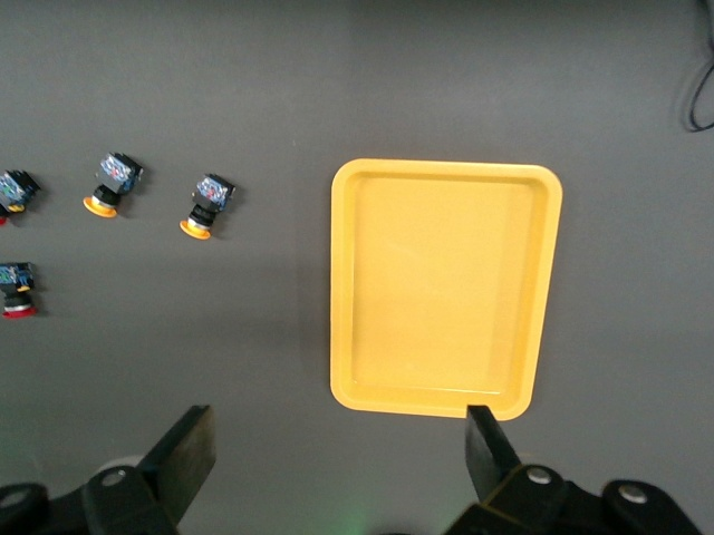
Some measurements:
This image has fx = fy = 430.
[request] Estimate how far from the lens the yellow tray at (444, 244) is. Answer in inches.
[reply] Its depth is about 21.4 inches.
[request] The yellow tray at (444, 244): how wide in inches?
[reply] Probably around 10.4 inches.
